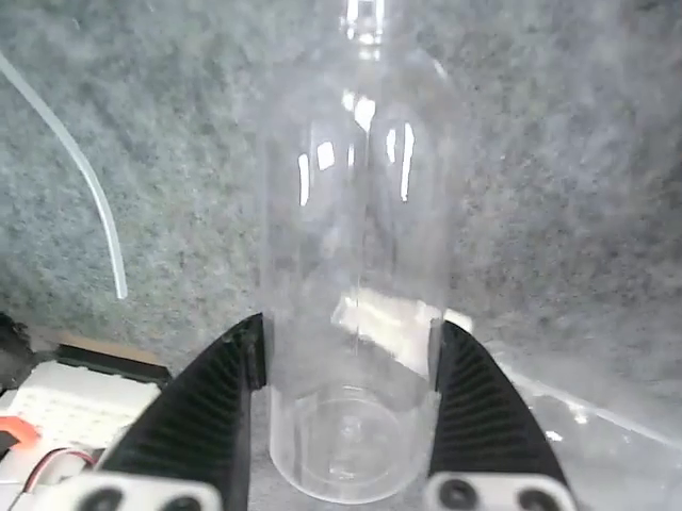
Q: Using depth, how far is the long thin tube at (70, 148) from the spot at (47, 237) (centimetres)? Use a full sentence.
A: The estimated distance from the spot at (47, 237) to the long thin tube at (70, 148) is 4.1 centimetres.
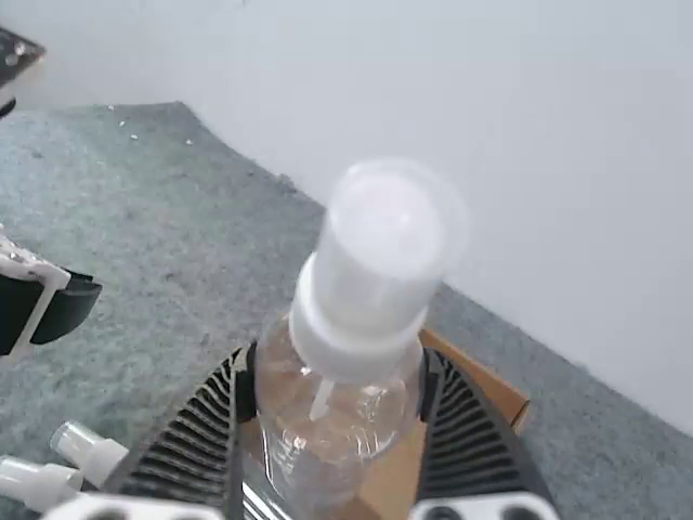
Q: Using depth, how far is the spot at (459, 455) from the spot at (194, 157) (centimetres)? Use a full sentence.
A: The estimated distance from the spot at (194, 157) to the spot at (459, 455) is 62.9 centimetres.
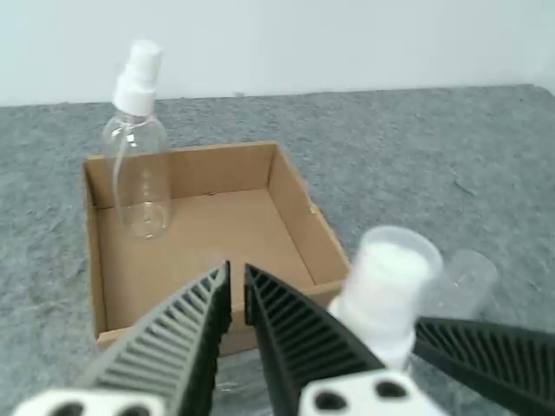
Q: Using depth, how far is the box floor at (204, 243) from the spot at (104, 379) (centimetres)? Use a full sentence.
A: The estimated distance from the spot at (104, 379) to the box floor at (204, 243) is 33.4 centimetres.
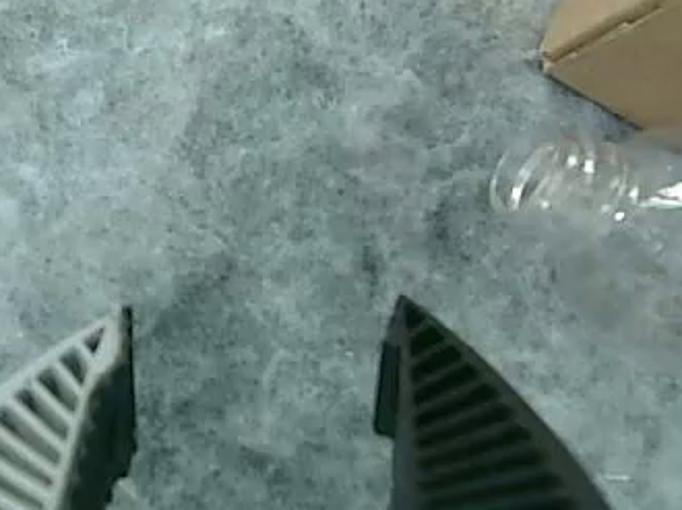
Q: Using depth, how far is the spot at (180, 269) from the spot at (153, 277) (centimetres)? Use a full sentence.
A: The estimated distance from the spot at (153, 277) to the spot at (180, 269) is 0.5 centimetres.
